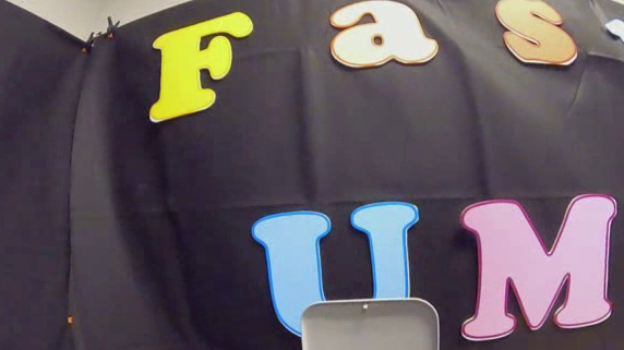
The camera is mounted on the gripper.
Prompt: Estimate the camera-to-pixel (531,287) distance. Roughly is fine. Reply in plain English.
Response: Pixel (531,287) sits about 56 centimeters away.

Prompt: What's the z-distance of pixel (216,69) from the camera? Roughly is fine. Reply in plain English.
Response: Estimated at 79 centimeters.

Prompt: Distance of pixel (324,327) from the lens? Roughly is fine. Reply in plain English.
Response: 44 centimeters.

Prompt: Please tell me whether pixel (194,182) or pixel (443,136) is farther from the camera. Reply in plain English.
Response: Pixel (194,182) lies farther out.

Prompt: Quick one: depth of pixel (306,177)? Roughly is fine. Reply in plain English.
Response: I'd estimate 71 centimeters.

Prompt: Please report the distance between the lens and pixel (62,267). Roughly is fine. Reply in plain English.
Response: Roughly 63 centimeters.

